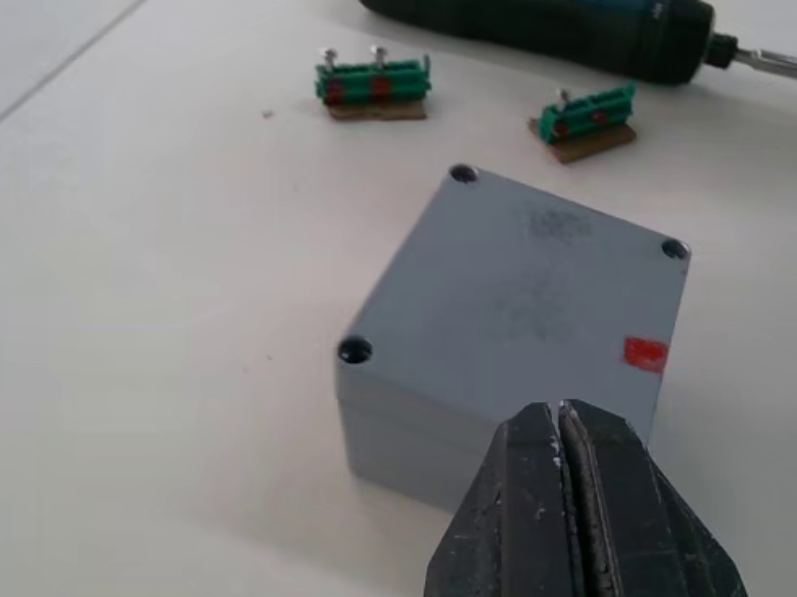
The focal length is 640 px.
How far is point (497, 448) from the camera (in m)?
0.079
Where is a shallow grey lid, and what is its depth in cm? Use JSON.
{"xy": [534, 291], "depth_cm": 14.3}
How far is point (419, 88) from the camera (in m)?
0.249
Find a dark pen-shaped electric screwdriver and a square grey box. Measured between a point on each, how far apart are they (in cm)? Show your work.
Dark pen-shaped electric screwdriver: at (534, 17), depth ≈ 26.7 cm
Square grey box: at (400, 443), depth ≈ 14.2 cm
Gap across the image ≈ 17.1 cm
Depth gap = 26.7 − 14.2 = 12.5 cm
Distance = √(gap across the image² + depth gap²) = √(17.1² + 12.5²) = 21.2 cm
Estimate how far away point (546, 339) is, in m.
0.136
